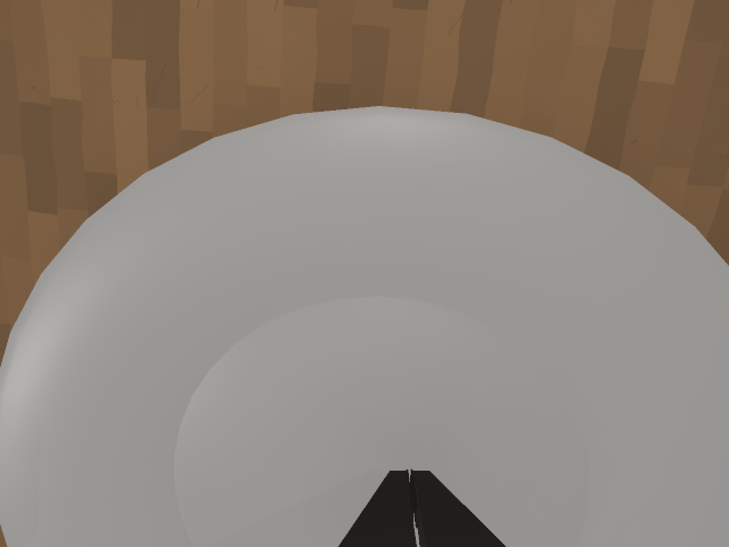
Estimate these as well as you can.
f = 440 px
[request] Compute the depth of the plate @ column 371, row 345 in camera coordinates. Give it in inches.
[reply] 4.9 in
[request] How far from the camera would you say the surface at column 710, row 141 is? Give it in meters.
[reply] 0.110 m
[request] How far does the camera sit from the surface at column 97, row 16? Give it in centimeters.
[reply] 11.2 cm
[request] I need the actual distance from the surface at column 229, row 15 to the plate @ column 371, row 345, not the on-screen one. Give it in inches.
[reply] 3.6 in
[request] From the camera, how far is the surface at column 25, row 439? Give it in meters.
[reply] 0.124 m
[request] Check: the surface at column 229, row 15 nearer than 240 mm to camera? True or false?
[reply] True
